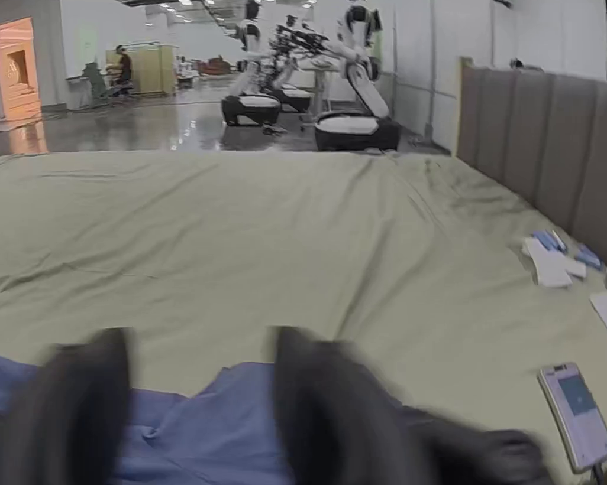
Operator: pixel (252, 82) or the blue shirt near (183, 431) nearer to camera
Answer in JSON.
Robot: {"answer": "blue shirt near (183, 431)"}
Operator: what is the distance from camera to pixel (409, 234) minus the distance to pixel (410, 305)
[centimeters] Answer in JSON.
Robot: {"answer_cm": 18.4}
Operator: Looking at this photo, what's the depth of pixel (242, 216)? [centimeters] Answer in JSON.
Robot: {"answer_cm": 67.0}
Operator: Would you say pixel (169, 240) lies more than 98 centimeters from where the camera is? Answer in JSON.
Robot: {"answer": false}
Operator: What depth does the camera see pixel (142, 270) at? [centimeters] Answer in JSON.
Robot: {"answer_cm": 46.8}
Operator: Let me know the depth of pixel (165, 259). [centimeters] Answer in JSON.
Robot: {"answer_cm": 50.2}
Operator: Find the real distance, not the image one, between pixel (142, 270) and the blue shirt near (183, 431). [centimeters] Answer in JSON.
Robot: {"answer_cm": 28.0}
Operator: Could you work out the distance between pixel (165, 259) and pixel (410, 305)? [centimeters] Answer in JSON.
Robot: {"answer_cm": 37.4}
